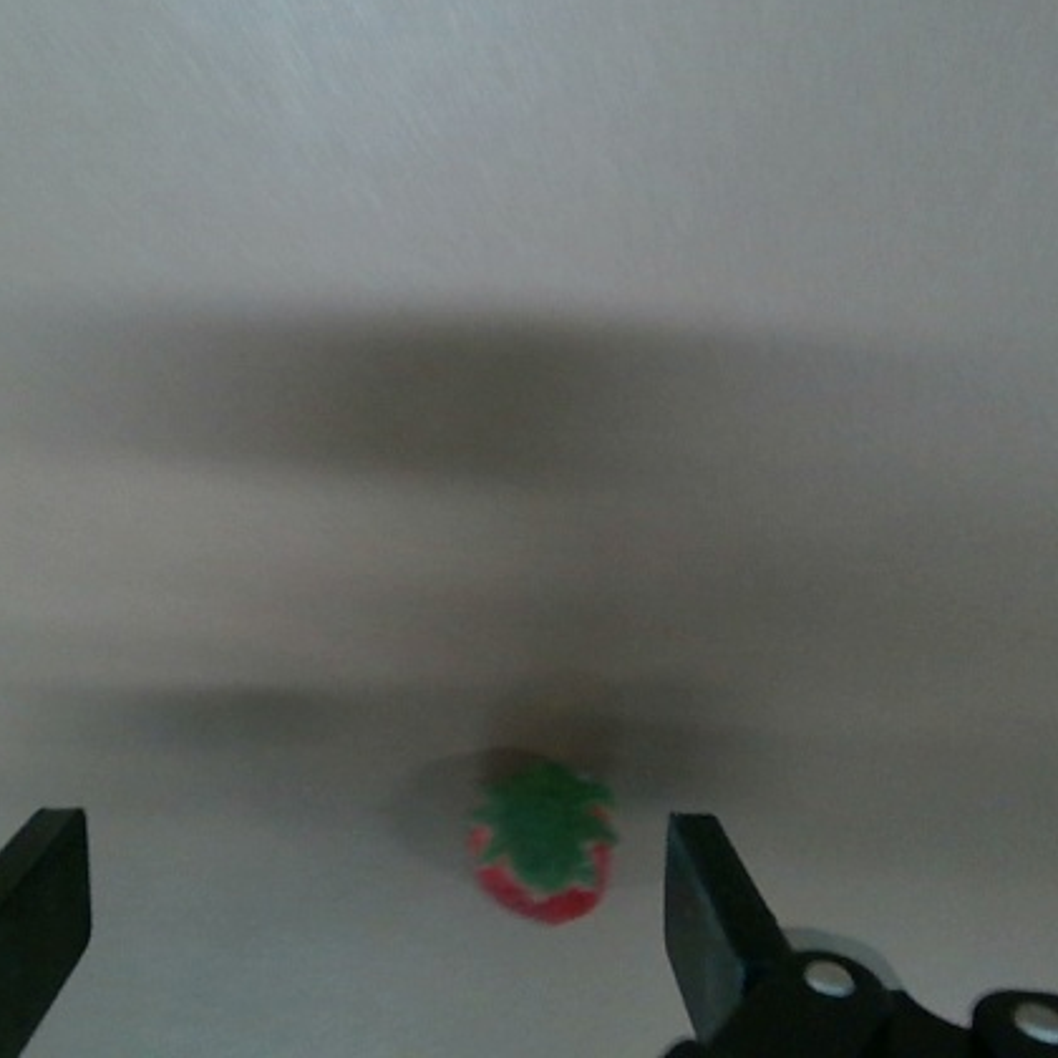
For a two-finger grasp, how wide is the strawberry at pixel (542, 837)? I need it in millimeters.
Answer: ~31 millimeters
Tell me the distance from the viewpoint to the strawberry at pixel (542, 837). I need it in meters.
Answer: ~0.208 meters
